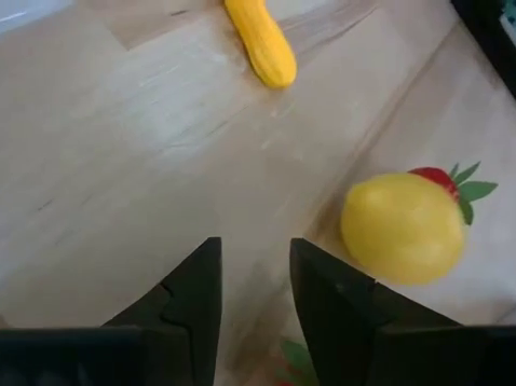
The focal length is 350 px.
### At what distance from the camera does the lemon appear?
126 millimetres

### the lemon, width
46 millimetres

